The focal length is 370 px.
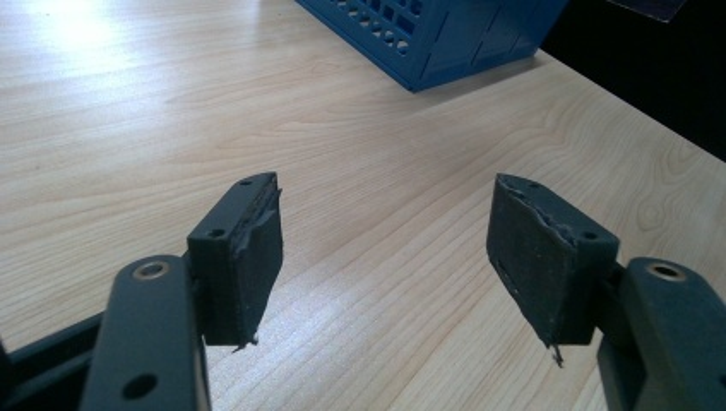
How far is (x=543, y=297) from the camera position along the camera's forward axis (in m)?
0.081

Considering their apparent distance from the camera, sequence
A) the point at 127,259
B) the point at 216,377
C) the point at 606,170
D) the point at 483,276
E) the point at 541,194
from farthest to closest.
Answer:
the point at 606,170 > the point at 483,276 > the point at 127,259 > the point at 216,377 > the point at 541,194

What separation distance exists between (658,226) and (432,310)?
233mm

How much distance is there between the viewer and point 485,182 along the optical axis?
0.284m

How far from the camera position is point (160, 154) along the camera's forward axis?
22.4cm

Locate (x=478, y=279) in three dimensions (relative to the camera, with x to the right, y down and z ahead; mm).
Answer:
(69, 44, 222)

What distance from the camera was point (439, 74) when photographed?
0.351m

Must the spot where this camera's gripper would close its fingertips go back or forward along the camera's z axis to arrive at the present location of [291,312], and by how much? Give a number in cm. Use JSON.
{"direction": "forward", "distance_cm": 7.3}

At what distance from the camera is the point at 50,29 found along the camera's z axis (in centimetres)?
27.3

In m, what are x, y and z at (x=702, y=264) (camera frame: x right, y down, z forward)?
(0.262, 0.045, 0.285)

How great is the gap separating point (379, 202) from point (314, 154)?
0.187ft

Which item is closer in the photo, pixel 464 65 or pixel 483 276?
pixel 483 276

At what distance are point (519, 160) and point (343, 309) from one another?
213 millimetres

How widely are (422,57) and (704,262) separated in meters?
0.278

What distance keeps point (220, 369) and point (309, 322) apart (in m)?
0.043

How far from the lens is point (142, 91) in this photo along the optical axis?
25.5 cm

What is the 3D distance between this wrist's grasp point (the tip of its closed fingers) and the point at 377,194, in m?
0.140

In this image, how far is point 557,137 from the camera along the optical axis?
35.8 centimetres

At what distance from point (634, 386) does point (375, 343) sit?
0.429 ft

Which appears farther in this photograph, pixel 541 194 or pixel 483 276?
pixel 483 276

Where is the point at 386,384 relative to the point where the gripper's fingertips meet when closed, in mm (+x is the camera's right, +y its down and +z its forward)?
(6, 87, 63)

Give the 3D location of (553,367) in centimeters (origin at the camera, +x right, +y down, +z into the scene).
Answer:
(10.2, 8.6, 19.7)

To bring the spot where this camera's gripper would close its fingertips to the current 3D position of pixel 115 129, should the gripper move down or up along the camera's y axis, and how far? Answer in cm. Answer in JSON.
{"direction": "up", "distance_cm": 4.3}

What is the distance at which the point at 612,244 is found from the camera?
0.071m

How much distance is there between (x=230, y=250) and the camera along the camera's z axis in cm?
7.3

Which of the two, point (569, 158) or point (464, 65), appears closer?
point (569, 158)

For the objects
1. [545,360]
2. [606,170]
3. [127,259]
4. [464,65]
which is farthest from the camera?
[464,65]
